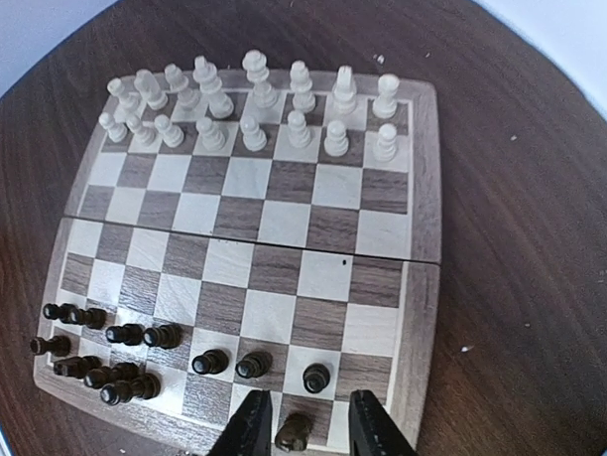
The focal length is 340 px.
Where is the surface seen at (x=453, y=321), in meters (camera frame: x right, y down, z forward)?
(0.102, 0.064, 0.208)

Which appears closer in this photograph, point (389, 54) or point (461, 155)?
point (461, 155)

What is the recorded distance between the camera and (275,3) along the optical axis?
1.036ft

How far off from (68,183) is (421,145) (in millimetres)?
315

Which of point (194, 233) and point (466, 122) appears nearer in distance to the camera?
point (194, 233)

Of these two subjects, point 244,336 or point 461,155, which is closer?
point 244,336

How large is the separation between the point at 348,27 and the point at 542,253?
27.2 cm

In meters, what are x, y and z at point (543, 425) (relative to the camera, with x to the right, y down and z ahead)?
(0.178, 0.147, 0.176)

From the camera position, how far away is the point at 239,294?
20.1cm

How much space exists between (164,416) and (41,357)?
122mm

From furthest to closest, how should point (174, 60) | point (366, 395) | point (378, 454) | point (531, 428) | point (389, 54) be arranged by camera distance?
1. point (174, 60)
2. point (389, 54)
3. point (531, 428)
4. point (366, 395)
5. point (378, 454)

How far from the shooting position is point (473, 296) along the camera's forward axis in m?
0.211

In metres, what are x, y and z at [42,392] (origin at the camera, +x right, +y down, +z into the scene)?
(-0.235, 0.148, 0.213)

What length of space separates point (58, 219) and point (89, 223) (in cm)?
7.5

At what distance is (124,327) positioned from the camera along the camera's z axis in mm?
188

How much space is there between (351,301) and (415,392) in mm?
68

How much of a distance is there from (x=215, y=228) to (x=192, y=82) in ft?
0.439

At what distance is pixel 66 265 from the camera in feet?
0.714

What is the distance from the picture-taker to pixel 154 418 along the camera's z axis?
0.598 feet

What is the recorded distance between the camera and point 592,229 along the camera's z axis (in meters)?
0.213

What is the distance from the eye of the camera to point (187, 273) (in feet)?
0.682

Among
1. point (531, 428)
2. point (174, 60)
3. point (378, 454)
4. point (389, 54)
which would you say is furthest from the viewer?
point (174, 60)

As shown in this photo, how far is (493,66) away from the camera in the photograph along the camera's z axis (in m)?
0.269
